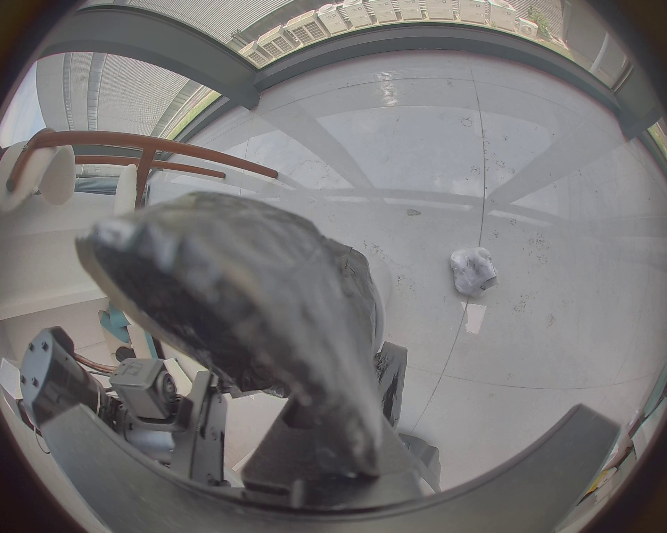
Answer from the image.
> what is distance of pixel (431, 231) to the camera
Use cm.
Roughly 37.6 cm from the viewpoint.
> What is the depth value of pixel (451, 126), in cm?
It's roughly 31.3 cm from the lens.
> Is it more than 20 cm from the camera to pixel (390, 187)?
Yes.
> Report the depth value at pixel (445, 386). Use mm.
385 mm from the camera.
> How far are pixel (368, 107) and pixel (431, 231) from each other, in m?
It's about 0.386 m.
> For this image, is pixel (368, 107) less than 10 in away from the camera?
No.
